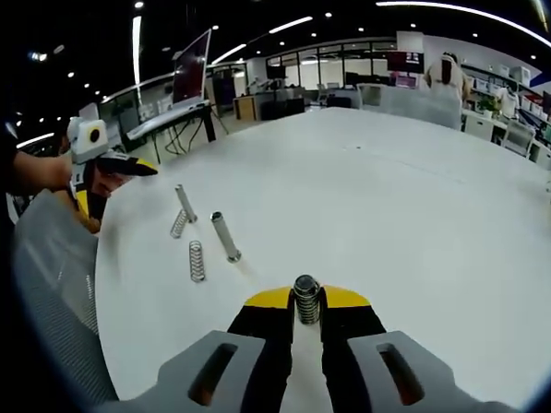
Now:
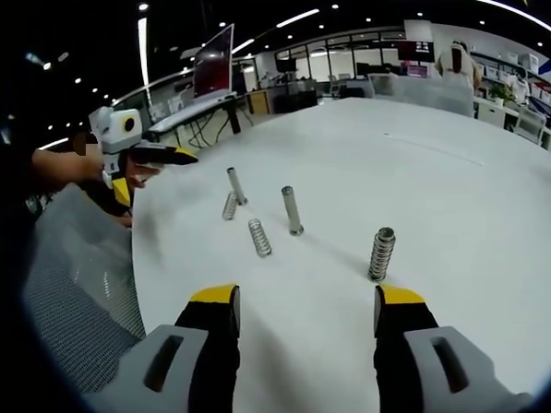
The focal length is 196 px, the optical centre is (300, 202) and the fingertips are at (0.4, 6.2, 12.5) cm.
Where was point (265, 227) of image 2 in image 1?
[205, 250]
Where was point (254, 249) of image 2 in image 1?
[189, 273]
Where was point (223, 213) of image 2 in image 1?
[172, 231]
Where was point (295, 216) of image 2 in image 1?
[229, 242]
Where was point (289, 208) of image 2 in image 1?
[221, 235]
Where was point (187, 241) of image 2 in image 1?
[139, 257]
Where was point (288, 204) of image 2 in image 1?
[219, 230]
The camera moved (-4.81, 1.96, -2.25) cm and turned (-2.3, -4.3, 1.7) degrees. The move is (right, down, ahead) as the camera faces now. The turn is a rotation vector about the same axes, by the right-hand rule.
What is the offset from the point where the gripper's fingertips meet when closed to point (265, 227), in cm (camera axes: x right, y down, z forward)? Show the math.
Match in image 1: (205, 250)
Lens distortion: too large to triangulate
Depth by eye ≈ 23.9 cm
Right of the camera = (x - centre x) · depth / focal length = (265 - 300) · 23.9 / 196 = -4.3 cm
Down from the camera = (y - centre y) · depth / focal length = (227 - 202) · 23.9 / 196 = 3.0 cm
Offset = (right, down, depth) - fingertips = (-4.3, 3.0, 23.9) - (0.4, 6.2, 12.5) = (-4.7, -3.2, 11.4) cm
Between the fingers? no
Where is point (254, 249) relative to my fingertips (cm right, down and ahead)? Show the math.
Match in image 1: (189, 273)
Lens distortion: too large to triangulate
Depth by eye ≈ 21.1 cm
Right of the camera ≈ -5.1 cm
Down from the camera ≈ 5.3 cm
Offset = (right, down, depth) - fingertips = (-5.1, 5.3, 21.1) - (0.4, 6.2, 12.5) = (-5.5, -0.9, 8.6) cm
Between the fingers? no
